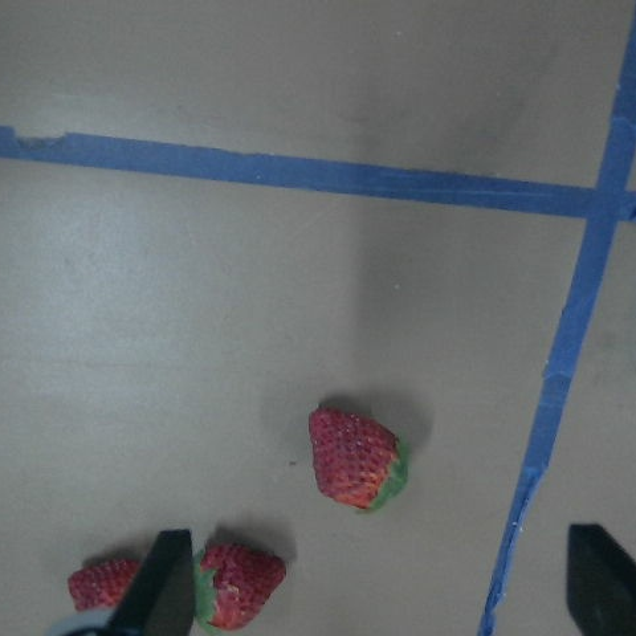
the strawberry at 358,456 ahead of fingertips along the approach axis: 1.8 inches.
